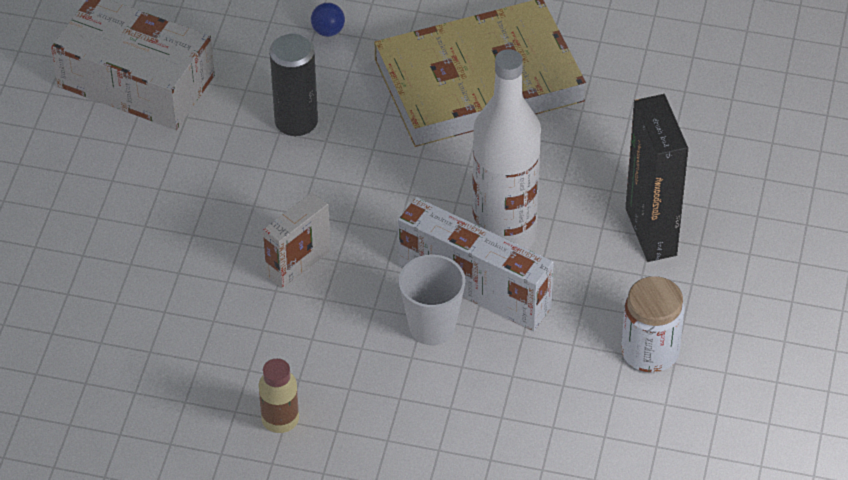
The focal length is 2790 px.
The box at [656, 177] has a depth from the camera of 3.1 m.
The can at [294, 84] has a depth from the camera of 3.3 m.
The bottle at [278, 397] has a depth from the camera of 3.1 m.
The spot at pixel [478, 262] has a depth from the camera of 3.2 m.
The spot at pixel [497, 240] has a depth from the camera of 3.2 m.
The spot at pixel [208, 353] has a depth from the camera of 3.2 m.
In camera coordinates, the spot at pixel [574, 88] has a depth of 3.4 m.
Relative to the camera, the spot at pixel [665, 379] sits at a depth of 3.1 m.
